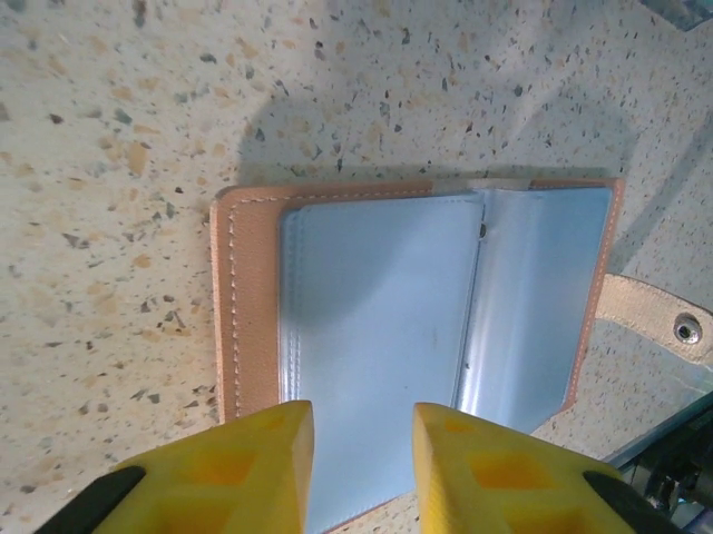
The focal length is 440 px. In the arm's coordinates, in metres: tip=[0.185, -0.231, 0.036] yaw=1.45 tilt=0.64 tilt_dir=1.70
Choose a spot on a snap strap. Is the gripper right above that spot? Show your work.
Snap strap: at (656, 317)
Where the gripper would land: (320, 386)
Error right in the picture ≈ 0.144 m
Error up in the picture ≈ -0.013 m, ignoring height (the point only appears above the landing spot because of the viewpoint)
Picture right, in the arm's axes = (cos(yaw), sin(yaw)) = (cos(1.45), sin(1.45)) = (0.121, 0.993)
Picture up, in the arm's axes = (-sin(yaw), cos(yaw)) = (-0.993, 0.121)
Move = error right × picture right + error up × picture up = 0.144 × (0.121, 0.993) + (-0.013) × (-0.993, 0.121) = (0.030, 0.141) m
Target = tip + move = (0.185, -0.231) + (0.030, 0.141) = (0.215, -0.090) m
Length of the move = √(0.030² + 0.141²) = 0.144 m
Lined up (within 0.02 m)? 0.144 ≥ 0.02, so no
